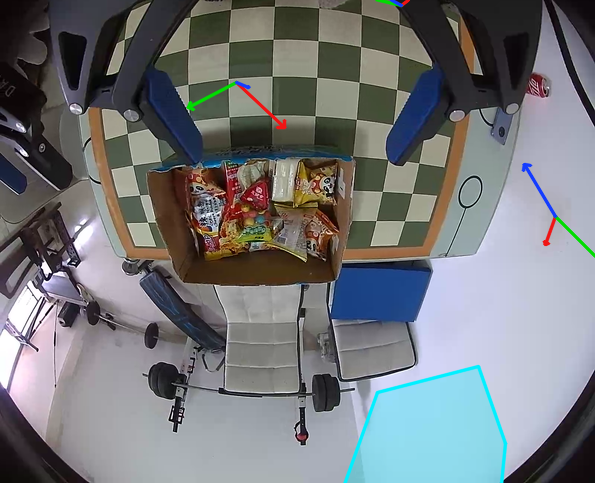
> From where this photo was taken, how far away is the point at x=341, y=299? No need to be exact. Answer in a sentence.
From the viewpoint of this photo, the point at x=341, y=299 is 41 inches away.
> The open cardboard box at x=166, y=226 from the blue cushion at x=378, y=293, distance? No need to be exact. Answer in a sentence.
A string stretched from the open cardboard box at x=166, y=226 to the blue cushion at x=378, y=293 would measure 36 inches.
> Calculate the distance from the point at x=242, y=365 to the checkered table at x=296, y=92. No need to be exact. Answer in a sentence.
The estimated distance from the checkered table at x=296, y=92 to the point at x=242, y=365 is 49 inches.
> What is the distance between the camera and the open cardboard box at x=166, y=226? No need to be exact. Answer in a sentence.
The open cardboard box at x=166, y=226 is at a depth of 16 inches.
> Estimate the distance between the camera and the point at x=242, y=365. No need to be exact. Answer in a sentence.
From the viewpoint of this photo, the point at x=242, y=365 is 42 inches away.
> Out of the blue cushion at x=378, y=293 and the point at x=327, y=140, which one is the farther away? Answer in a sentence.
Checking the blue cushion at x=378, y=293 against the point at x=327, y=140, the farther from the camera turns out to be the blue cushion at x=378, y=293.
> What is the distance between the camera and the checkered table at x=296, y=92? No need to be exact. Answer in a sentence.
From where the picture was taken, the checkered table at x=296, y=92 is about 14 inches away.
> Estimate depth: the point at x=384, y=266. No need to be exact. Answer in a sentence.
In camera coordinates, the point at x=384, y=266 has a depth of 38 inches.
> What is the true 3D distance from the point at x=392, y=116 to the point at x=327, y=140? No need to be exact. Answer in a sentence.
Between the point at x=392, y=116 and the point at x=327, y=140, the distance is 6 inches.
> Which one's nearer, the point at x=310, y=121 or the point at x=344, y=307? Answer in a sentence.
Of the two, the point at x=310, y=121 and the point at x=344, y=307, the one nearest the camera is the point at x=310, y=121.
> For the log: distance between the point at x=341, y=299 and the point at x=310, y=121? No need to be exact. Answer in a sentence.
The direct distance between the point at x=341, y=299 and the point at x=310, y=121 works out to 34 inches.
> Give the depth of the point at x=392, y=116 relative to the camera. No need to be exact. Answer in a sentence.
Seen from the camera, the point at x=392, y=116 lies at a depth of 15 inches.
